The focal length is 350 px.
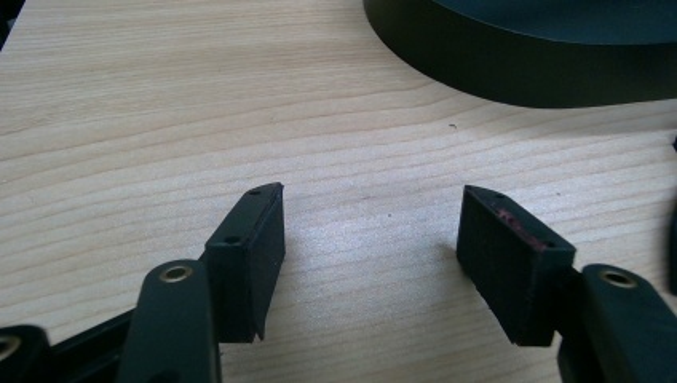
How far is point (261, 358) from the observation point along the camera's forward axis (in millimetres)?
93

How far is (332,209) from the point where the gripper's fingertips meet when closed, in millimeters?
12

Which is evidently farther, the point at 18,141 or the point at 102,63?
the point at 102,63

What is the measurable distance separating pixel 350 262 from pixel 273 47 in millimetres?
106

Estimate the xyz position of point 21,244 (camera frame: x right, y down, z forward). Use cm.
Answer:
(-10.0, 1.7, 10.8)

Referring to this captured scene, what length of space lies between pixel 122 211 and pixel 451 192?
0.362 feet

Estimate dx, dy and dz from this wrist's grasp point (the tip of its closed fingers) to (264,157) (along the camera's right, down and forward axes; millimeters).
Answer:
(-37, -20, 12)

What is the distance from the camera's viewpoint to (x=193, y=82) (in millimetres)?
145

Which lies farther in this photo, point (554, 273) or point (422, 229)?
point (422, 229)

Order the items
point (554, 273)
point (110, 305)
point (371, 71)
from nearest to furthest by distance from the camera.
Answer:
point (554, 273), point (110, 305), point (371, 71)

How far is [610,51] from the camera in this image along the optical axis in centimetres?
11.4

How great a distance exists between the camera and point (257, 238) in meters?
0.07

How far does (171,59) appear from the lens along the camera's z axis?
152 millimetres

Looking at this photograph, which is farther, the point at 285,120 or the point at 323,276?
the point at 285,120

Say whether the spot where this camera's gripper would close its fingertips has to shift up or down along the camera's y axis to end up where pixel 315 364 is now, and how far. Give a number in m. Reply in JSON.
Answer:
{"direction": "down", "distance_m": 0.039}

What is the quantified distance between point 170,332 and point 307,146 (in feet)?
0.29

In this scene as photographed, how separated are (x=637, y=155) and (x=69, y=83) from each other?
0.742ft

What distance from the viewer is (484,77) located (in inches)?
5.24

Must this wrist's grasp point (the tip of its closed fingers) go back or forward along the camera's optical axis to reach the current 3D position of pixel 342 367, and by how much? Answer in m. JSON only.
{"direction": "back", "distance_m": 0.022}

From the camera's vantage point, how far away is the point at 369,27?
6.47 inches

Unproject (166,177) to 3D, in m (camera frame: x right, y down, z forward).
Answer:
(-0.060, -0.005, 0.121)

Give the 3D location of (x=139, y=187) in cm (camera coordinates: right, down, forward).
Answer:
(-6.9, -0.2, 11.9)

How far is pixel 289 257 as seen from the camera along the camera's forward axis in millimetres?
107

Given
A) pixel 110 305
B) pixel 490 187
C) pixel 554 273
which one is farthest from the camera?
pixel 490 187

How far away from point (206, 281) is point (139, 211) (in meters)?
0.07

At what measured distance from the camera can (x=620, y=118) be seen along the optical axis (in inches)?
5.35

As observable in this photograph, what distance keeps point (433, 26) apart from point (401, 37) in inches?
0.76
